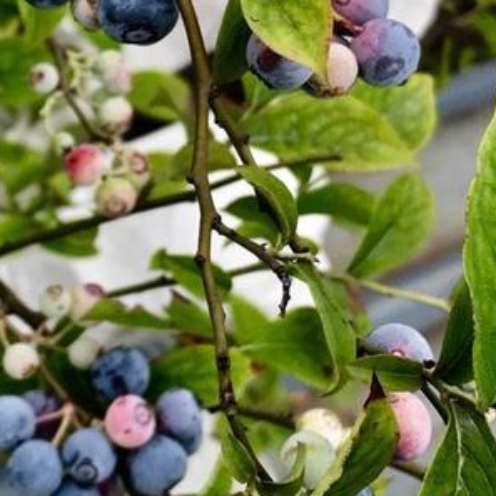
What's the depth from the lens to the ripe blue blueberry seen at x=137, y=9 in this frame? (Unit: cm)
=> 33.4 cm
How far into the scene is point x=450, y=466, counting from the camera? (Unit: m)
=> 0.318 m
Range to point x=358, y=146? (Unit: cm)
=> 44.9 cm
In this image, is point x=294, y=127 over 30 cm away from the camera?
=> Yes
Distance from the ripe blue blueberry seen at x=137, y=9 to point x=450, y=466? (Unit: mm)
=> 101 mm
